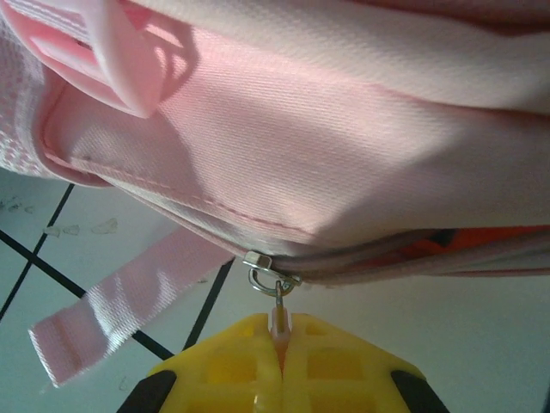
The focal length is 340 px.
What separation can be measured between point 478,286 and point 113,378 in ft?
0.426

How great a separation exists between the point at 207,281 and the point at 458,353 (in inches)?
3.27

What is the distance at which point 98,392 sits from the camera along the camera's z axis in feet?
0.420

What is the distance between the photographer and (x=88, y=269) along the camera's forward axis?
0.486 feet

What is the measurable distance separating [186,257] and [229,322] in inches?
1.21

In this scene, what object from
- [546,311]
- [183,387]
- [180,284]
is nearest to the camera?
[183,387]

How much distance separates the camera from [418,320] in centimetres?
9.7

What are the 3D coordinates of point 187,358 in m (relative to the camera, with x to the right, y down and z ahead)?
(-0.017, 0.030, 0.068)

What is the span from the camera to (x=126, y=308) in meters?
0.133

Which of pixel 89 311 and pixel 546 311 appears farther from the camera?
pixel 89 311

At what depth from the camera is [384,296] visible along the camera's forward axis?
10.2 cm

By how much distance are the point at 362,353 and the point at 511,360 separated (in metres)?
0.048

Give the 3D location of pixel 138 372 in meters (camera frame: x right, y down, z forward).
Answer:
(-0.050, 0.060, 0.124)

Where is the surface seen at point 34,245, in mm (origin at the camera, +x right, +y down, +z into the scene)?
(-118, 17, 165)

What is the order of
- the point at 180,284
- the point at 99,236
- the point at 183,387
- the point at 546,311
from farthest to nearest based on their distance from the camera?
the point at 99,236
the point at 180,284
the point at 546,311
the point at 183,387

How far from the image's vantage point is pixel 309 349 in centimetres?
7.1

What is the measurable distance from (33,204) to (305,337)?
0.548ft

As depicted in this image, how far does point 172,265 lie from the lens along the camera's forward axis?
133 millimetres

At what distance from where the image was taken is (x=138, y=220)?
5.74 inches

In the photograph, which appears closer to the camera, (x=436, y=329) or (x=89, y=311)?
(x=436, y=329)

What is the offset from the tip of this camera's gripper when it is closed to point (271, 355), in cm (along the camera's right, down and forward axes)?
(-0.3, -0.5, -2.5)

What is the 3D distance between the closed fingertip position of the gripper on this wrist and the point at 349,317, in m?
0.024

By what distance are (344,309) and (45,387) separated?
0.417 ft

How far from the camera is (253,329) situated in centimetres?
8.1

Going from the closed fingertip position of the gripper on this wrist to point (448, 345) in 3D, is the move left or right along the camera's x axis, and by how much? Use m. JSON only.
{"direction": "right", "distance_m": 0.046}

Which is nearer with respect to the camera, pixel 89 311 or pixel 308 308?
pixel 308 308

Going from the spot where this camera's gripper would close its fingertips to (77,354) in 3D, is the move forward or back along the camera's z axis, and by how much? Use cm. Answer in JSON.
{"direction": "forward", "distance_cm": 4.2}
